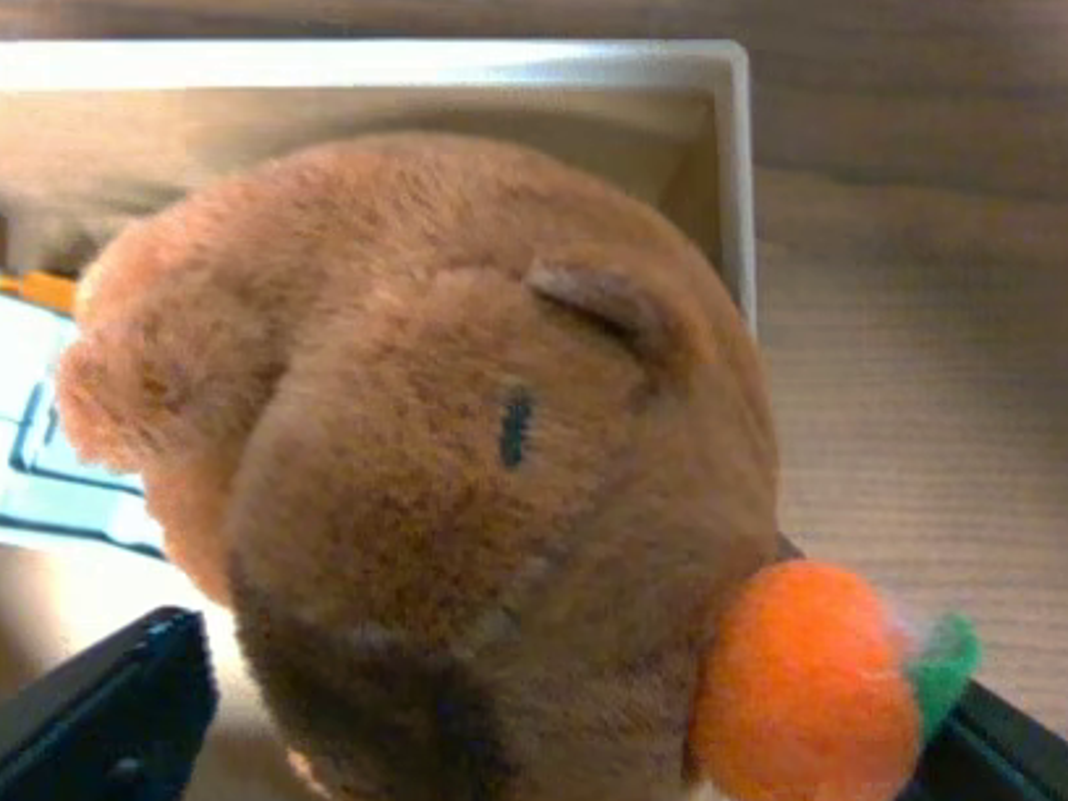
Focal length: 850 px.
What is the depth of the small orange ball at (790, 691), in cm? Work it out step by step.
True size ≈ 1.8 cm
Opposite edges: (705, 673), (917, 720)
Size in the image = √((917 − 705)² + (720 − 673)²) = 217 px
Depth = focal length × true size ÷ size in the image = 850 × 1.8 ÷ 217 = 7.1 cm
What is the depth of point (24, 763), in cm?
6.2
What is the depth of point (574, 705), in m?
0.081
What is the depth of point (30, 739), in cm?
6.3
